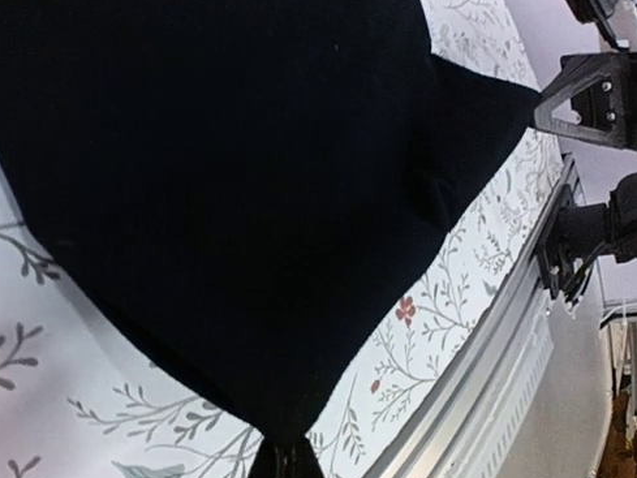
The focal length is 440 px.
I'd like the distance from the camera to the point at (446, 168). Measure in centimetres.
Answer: 25.9 centimetres
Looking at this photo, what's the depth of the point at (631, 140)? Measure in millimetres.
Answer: 252 millimetres
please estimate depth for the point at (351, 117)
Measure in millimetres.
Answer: 221 millimetres
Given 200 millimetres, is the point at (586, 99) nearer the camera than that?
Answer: no
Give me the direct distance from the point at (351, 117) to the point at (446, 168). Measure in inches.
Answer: 2.9 inches
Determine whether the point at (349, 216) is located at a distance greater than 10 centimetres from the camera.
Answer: yes
